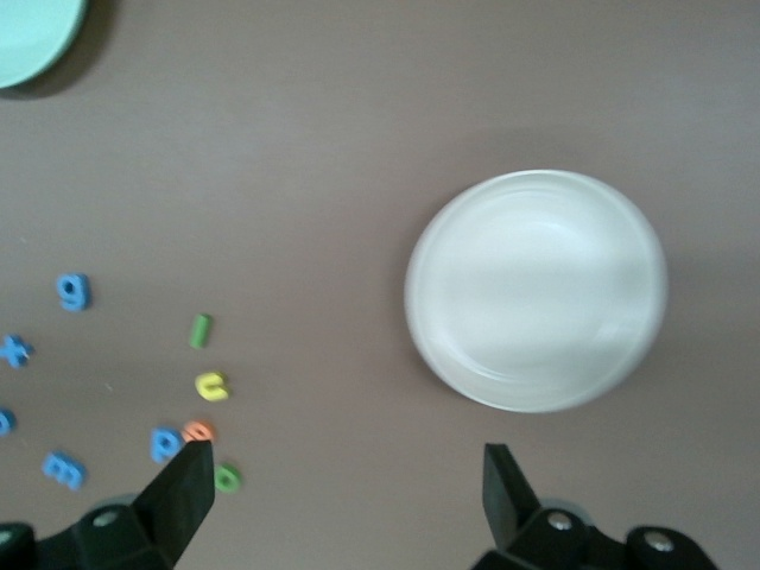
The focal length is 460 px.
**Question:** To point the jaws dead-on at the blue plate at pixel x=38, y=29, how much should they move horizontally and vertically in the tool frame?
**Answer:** 26.8 centimeters left and 24.4 centimeters up.

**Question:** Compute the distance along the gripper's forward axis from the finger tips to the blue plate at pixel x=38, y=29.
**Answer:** ~24.1 centimeters.

